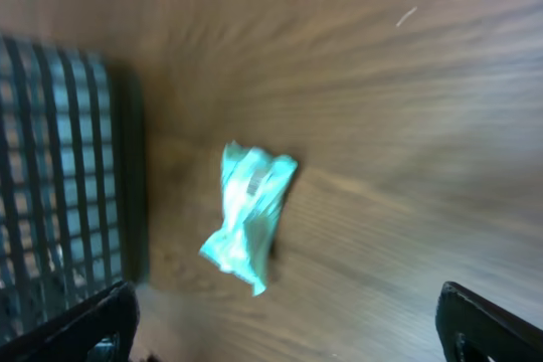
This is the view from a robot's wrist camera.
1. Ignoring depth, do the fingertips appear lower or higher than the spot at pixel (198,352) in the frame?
In the frame, the fingertips appear higher than the spot at pixel (198,352).
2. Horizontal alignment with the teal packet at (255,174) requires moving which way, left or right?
Going by the photo, left.
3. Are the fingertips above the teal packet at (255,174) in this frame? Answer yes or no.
No.
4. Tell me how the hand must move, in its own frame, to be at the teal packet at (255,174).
Go 2.6 cm left, 4.0 cm down and 18.1 cm forward.
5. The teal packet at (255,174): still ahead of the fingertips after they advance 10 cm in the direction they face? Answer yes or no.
yes
